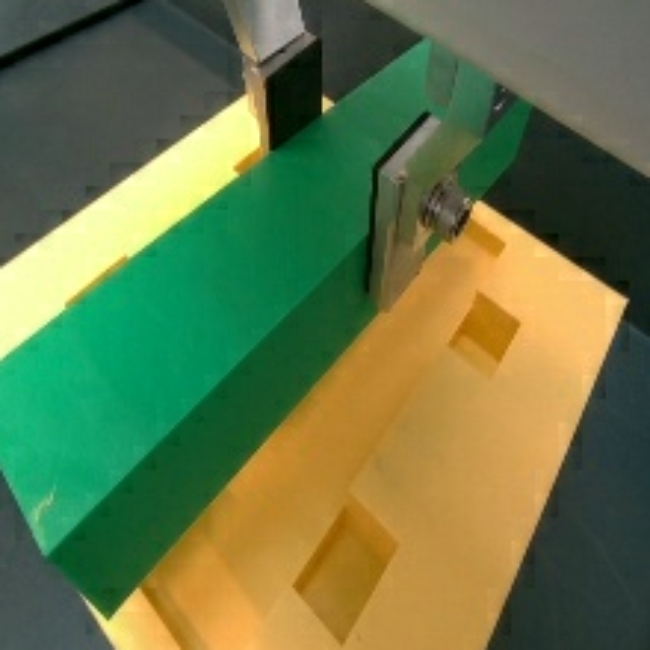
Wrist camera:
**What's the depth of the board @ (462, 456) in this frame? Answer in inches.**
The camera is 7 inches from the board @ (462, 456).

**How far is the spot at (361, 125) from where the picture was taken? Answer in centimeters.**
It's roughly 14 centimeters from the lens.

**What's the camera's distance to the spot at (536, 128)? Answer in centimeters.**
Depth: 28 centimeters.

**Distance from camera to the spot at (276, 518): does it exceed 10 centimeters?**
yes

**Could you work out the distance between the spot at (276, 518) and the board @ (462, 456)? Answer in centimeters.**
It comes to 7 centimeters.

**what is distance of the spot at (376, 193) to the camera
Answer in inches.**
Looks like 4 inches.

